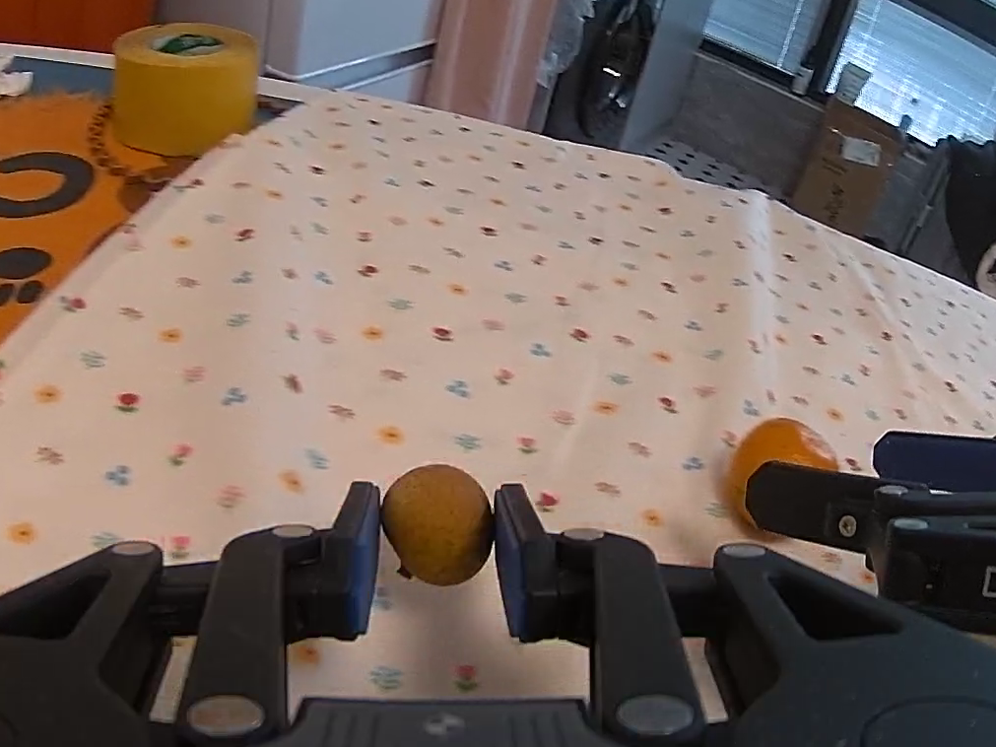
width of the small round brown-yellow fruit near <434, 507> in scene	2.0 cm
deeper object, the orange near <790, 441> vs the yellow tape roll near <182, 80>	the yellow tape roll
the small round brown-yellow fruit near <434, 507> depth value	13.4 cm
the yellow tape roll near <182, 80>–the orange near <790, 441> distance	30.8 cm
